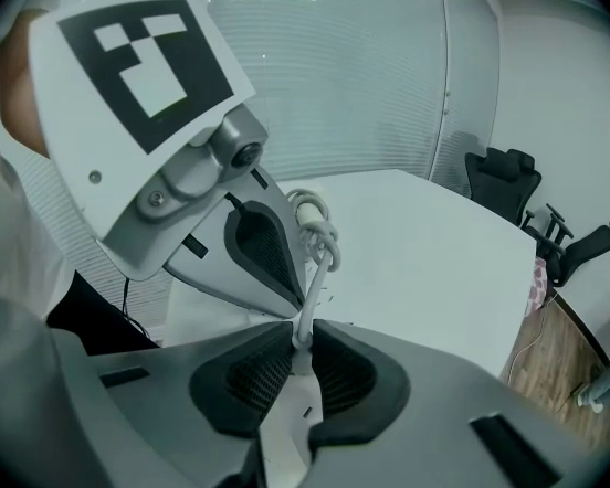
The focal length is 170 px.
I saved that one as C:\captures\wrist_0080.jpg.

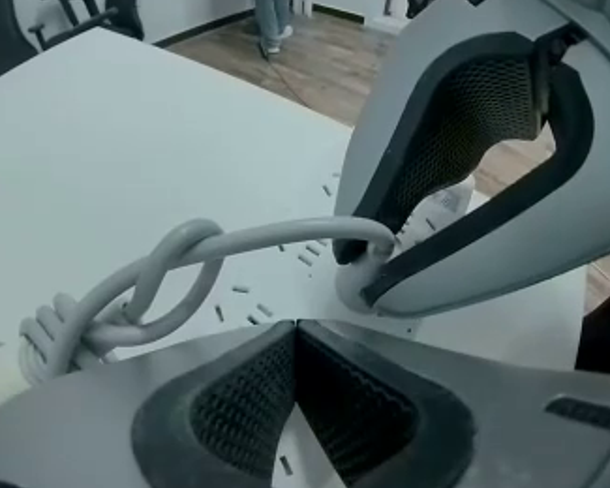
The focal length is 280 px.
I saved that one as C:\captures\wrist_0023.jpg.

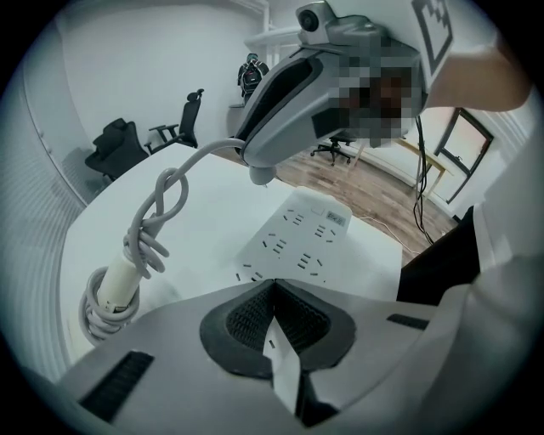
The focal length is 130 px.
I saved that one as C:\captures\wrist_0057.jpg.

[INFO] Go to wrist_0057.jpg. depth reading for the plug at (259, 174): 4 inches
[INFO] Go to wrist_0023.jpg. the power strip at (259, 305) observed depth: 5 inches
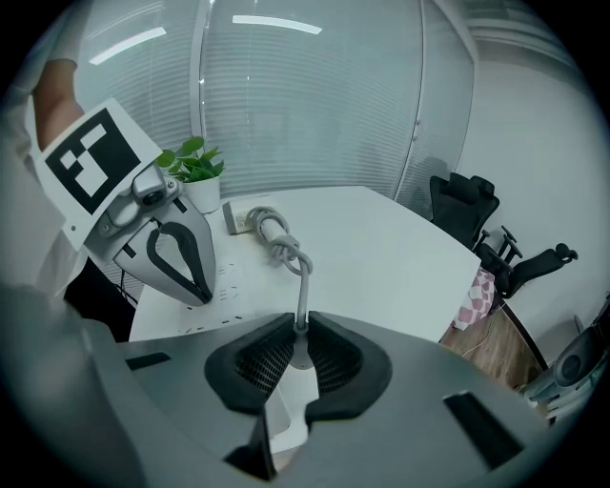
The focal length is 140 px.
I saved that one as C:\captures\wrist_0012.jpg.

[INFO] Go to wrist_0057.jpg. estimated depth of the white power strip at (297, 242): 5 inches
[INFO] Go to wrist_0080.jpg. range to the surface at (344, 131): 21 inches
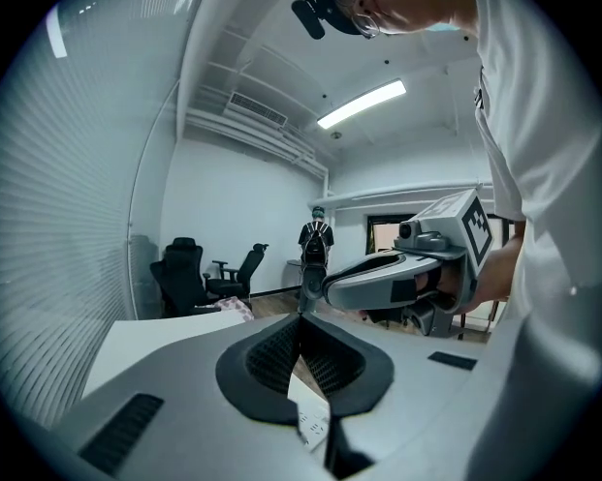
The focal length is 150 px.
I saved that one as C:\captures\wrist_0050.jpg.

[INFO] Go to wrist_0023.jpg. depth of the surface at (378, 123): 4 inches
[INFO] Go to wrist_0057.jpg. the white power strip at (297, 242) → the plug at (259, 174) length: 3 inches
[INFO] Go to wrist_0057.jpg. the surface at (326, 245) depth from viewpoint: 5 inches
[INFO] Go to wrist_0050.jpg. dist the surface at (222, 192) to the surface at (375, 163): 116 inches
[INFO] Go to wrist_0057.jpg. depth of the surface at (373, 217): 48 inches
